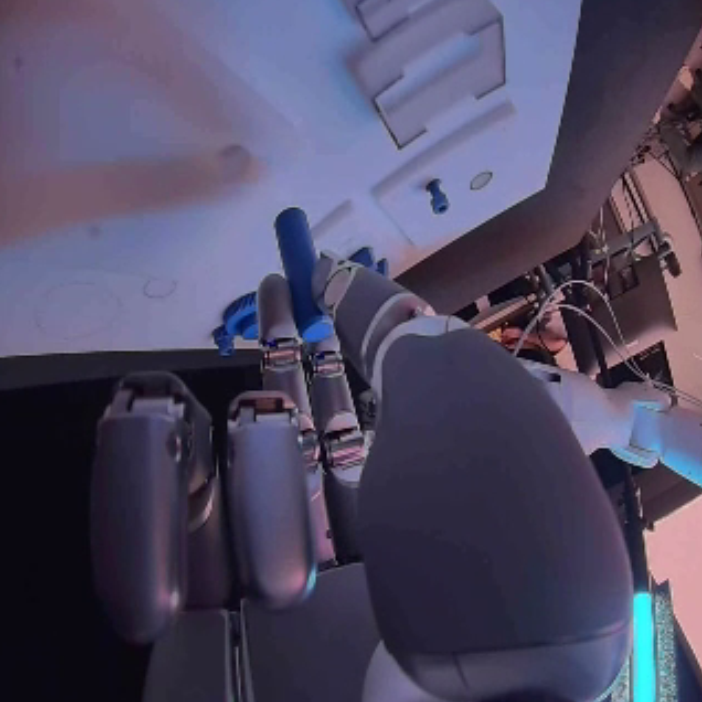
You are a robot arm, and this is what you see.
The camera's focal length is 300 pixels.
### Based on this photo, what's the distance between point (396,82) and point (645,451), in millimeters? Reply in plain English.
Going straight from point (396,82) to point (645,451) covers 538 millimetres.

### Tell me the distance from the viewpoint to point (206,182). In millimeters, please. Reply in plain English.
Relative to the camera, point (206,182) sits at a depth of 143 millimetres.

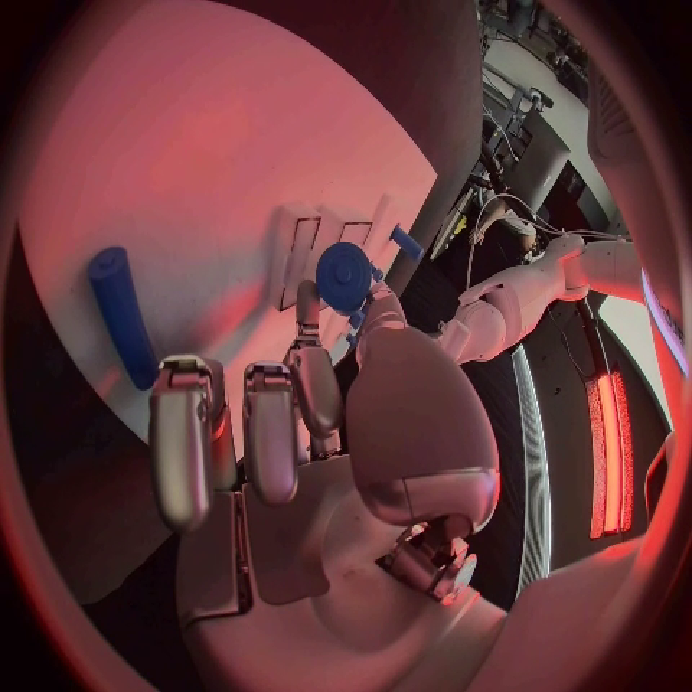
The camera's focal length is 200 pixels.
### Based on this photo, what's the distance between point (323,222) and point (201,260), in millimeters? Reply in plain English.
Going straight from point (323,222) to point (201,260) covers 69 millimetres.

### Tell me the distance from the viewpoint to point (265,211). In millimeters, please. Reply in plain English.
Relative to the camera, point (265,211) sits at a depth of 83 millimetres.

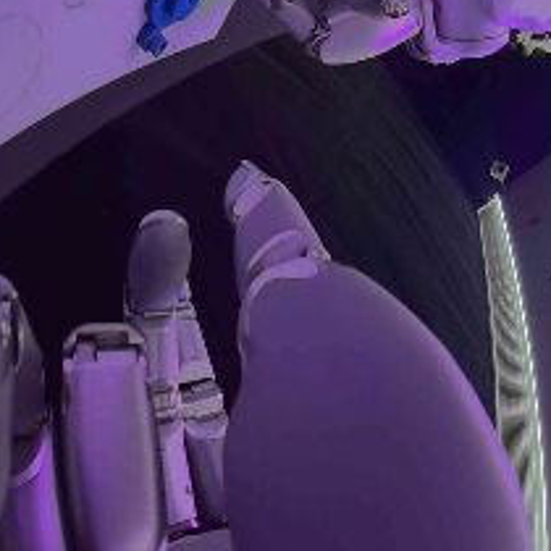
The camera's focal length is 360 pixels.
### Based on this photo, what's the distance between point (40,1) and point (145,27), in millimeters? Reply in plain English.
Going straight from point (40,1) to point (145,27) covers 121 millimetres.

### Tell me the distance from the viewpoint to point (66,74). In millimeters, please. Reply in plain English.
Relative to the camera, point (66,74) sits at a depth of 217 millimetres.

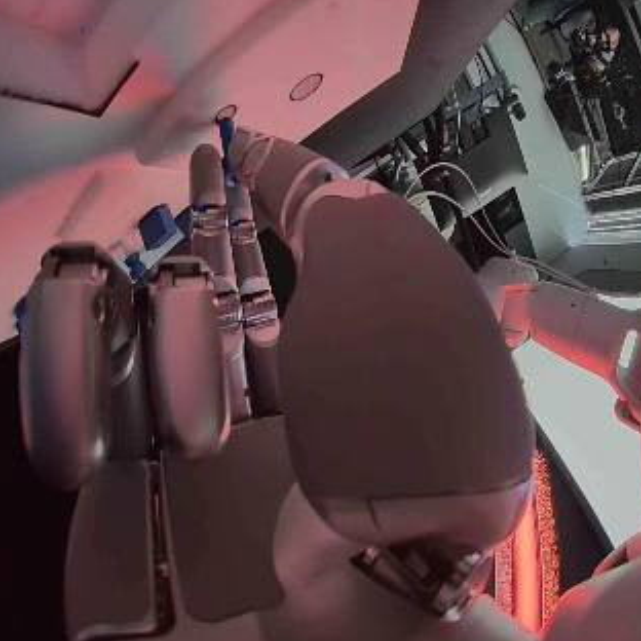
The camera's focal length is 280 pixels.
### Based on this photo, what's the distance between point (128,179) and point (136,157), in millimeters? Reply in plain English.
Going straight from point (128,179) to point (136,157) covers 17 millimetres.

### Tell me the distance from the viewpoint to point (321,42). In millimeters, please. Reply in plain English.
Relative to the camera, point (321,42) sits at a depth of 99 millimetres.

